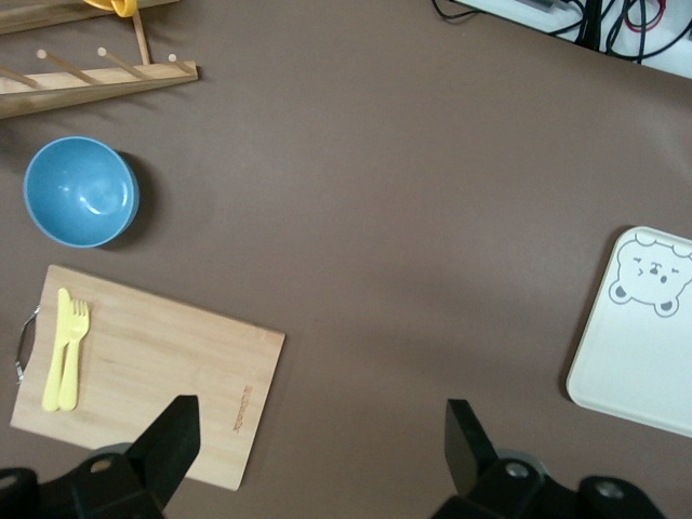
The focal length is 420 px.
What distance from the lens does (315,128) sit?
0.560 m

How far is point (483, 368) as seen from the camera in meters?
0.598

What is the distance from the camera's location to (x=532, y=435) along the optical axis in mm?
608

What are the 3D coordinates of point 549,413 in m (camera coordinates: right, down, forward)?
(0.292, 0.218, 0.606)

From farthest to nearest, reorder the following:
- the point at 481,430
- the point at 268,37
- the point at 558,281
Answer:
the point at 558,281 → the point at 268,37 → the point at 481,430

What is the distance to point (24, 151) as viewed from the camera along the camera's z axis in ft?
1.823

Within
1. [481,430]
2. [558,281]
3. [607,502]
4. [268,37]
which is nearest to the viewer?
[607,502]

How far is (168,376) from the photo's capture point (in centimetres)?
57.5

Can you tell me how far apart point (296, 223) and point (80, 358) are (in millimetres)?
350

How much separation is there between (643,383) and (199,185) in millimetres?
688

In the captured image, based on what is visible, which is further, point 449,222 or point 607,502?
point 449,222

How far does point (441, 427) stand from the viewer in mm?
604

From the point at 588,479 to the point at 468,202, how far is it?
504mm

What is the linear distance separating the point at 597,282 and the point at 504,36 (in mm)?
363

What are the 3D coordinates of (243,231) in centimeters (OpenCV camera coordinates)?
(-14.4, -4.4, 57.1)

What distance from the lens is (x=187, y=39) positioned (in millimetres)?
546

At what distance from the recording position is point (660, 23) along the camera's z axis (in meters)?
0.558

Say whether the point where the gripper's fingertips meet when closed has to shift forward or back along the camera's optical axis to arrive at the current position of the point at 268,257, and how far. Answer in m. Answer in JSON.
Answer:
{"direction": "forward", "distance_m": 0.411}

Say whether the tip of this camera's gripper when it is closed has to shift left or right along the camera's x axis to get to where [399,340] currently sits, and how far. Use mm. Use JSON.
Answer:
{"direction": "right", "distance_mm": 81}

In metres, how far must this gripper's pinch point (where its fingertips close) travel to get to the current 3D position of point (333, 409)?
0.457

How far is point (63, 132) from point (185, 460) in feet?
1.910

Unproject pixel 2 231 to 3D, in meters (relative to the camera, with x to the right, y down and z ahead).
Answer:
(-0.471, -0.044, 0.564)

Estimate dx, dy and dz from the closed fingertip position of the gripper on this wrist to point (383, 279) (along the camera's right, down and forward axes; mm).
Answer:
(57, -41, 418)

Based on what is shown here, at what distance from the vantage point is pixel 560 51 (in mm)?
558

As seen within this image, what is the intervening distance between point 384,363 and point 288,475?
0.216m

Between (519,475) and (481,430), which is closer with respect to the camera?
(519,475)

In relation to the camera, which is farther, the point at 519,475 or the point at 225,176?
the point at 225,176
